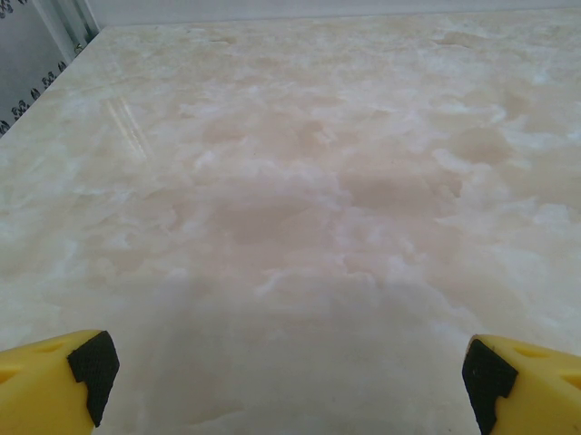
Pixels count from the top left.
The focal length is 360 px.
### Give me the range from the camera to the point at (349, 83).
28.3 cm

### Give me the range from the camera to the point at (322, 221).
19.9 cm

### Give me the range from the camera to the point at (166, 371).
15.5 cm

